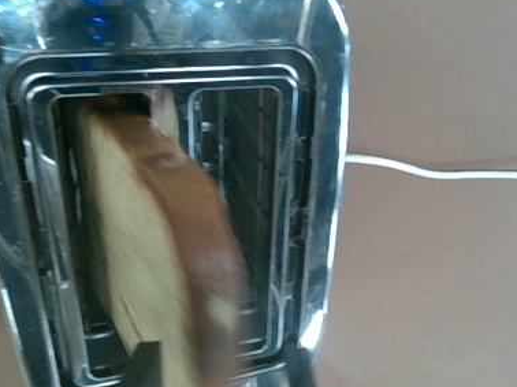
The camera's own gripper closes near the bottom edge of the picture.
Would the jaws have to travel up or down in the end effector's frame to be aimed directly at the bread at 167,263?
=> up
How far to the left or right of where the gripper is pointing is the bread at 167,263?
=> 0.019 m to the left
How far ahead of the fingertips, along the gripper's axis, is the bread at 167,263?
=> 0.009 m
